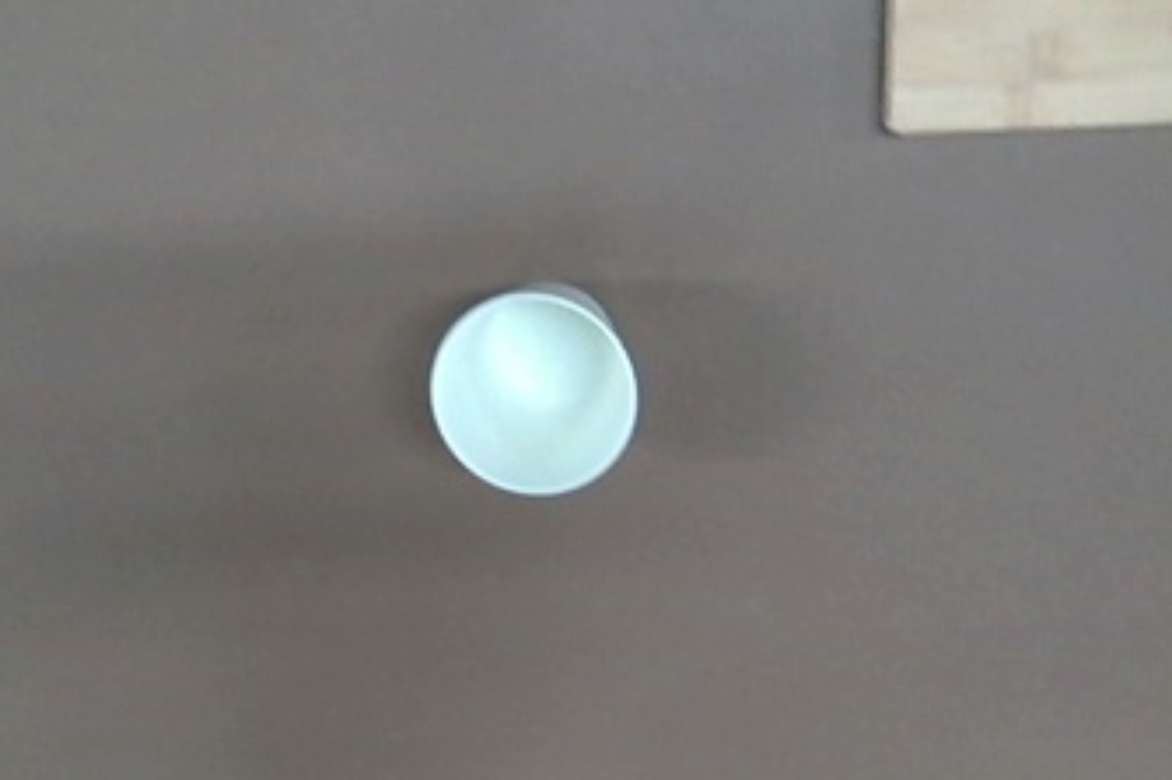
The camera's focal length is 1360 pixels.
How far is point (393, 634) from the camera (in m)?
0.64
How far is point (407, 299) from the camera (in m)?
0.58
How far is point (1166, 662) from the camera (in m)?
0.61
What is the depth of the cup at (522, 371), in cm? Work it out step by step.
Real span ≈ 8.2 cm
Endpoints: (488, 302), (579, 483)
Apparent span = √((579 - 488)² + (483 - 302)²) = 203 px
Distance from the camera = focal length · real span / apparent span = 1360 · 8.2 / 203 = 54.9 cm
